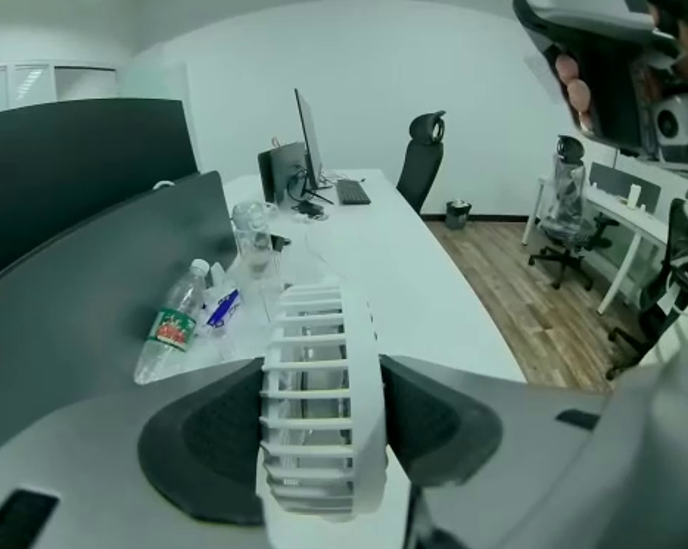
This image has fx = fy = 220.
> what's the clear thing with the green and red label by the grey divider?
It's a clear plastic bottle with a white cap.
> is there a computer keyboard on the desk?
Yes, near the monitor
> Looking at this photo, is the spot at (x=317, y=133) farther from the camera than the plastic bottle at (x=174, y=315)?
yes
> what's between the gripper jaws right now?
A white slatted plastic item
